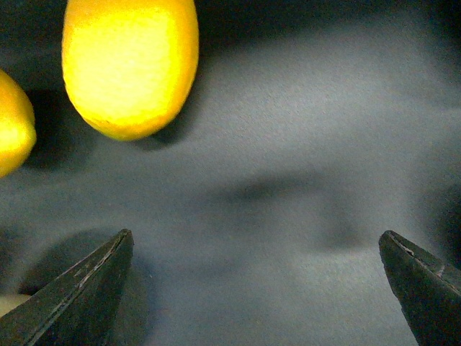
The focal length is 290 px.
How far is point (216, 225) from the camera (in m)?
0.165
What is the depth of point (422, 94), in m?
0.152
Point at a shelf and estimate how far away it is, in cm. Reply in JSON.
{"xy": [302, 144], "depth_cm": 15.9}
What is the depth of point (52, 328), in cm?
6.2
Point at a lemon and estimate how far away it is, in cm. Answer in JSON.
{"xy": [130, 65], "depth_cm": 12.2}
